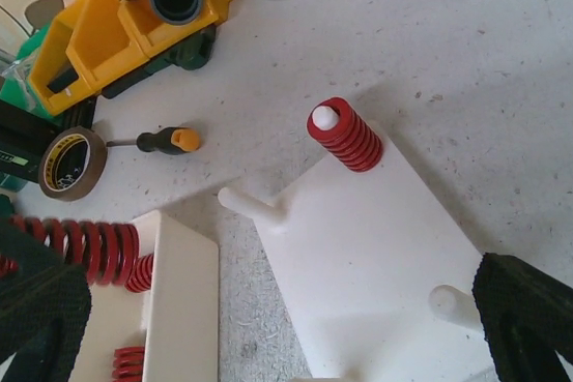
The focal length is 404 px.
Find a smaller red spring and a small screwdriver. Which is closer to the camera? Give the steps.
Smaller red spring: at (344, 134), depth: about 23.9 cm
Small screwdriver: at (165, 141), depth: about 41.8 cm
Compare the depths: 23.9 < 41.8
Answer: smaller red spring
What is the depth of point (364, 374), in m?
0.220
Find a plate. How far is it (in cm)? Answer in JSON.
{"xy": [377, 257], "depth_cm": 24.5}
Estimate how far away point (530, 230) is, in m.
0.214
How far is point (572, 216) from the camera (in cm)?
20.5
